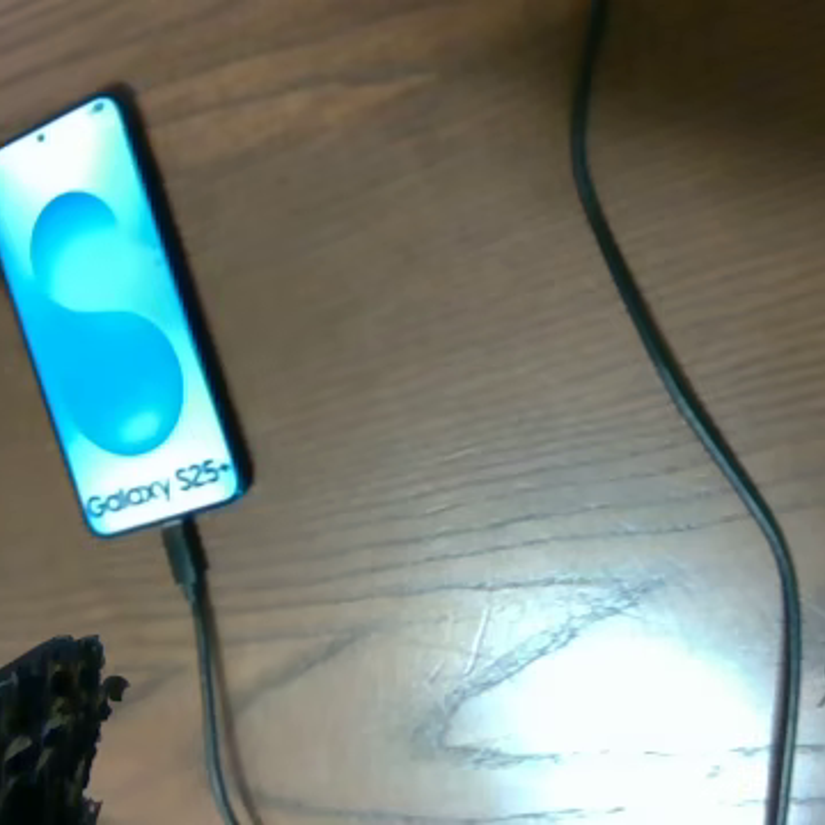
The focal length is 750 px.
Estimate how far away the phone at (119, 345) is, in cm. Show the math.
True size ≈ 15.7 cm
Edges: (46, 122), (176, 516)
Size in the image = sqrt((176 - 46)^2 + (516 - 122)^2) = 415 px
Distance = focal length * true size / size in the image = 750 * 15.7 / 415 = 28.4 cm
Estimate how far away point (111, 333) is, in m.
0.283
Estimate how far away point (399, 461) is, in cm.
26.8
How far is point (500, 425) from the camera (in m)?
0.257
